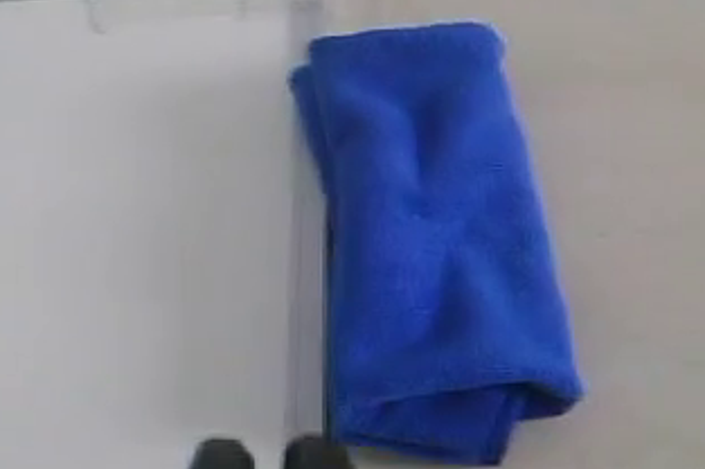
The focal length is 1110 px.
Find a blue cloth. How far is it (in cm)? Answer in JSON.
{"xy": [449, 334], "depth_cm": 36.1}
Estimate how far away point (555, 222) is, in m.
0.41
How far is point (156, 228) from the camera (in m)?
0.44
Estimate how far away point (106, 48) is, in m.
0.48
